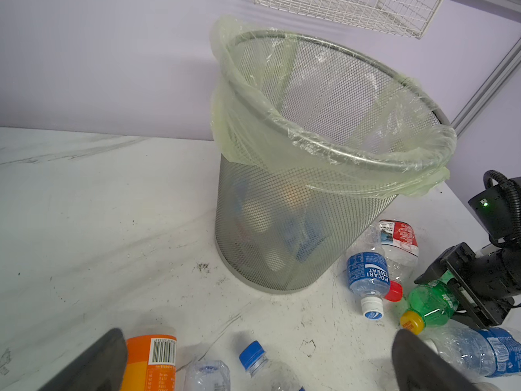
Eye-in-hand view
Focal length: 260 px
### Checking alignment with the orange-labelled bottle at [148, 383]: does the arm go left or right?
left

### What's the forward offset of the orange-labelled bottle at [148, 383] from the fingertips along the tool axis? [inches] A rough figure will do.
4

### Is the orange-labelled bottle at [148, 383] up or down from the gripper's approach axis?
down

